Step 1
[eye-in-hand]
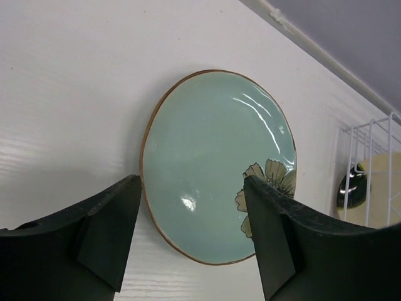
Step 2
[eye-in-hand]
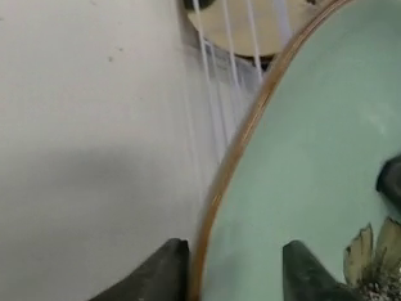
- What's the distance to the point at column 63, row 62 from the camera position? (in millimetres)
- Around 357 mm
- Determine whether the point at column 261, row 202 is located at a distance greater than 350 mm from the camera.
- No
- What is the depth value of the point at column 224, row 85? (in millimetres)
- Around 561 mm
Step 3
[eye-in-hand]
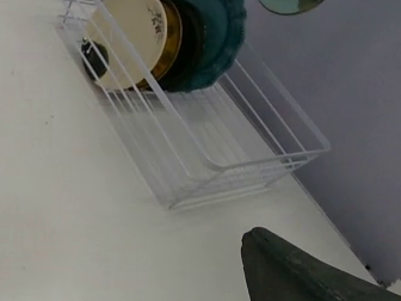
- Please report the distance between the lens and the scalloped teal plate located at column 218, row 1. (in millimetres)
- Around 730 mm
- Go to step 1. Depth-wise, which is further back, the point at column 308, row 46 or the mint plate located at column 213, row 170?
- The point at column 308, row 46
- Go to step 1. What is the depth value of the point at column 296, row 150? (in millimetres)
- Around 311 mm
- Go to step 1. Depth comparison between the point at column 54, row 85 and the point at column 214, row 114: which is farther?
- The point at column 214, row 114
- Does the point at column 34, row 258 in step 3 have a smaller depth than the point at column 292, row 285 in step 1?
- No
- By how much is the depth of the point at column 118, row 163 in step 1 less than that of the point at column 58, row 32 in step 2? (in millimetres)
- 152 mm
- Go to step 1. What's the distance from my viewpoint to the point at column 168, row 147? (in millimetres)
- Around 229 mm
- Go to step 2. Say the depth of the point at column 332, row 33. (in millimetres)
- Around 165 mm
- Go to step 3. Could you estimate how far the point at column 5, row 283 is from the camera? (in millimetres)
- Around 409 mm
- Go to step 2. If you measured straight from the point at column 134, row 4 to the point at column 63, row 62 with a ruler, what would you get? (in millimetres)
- Around 115 mm
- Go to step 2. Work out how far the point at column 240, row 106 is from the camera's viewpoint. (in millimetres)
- Around 588 mm
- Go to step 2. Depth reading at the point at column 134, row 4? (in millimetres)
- Around 445 mm
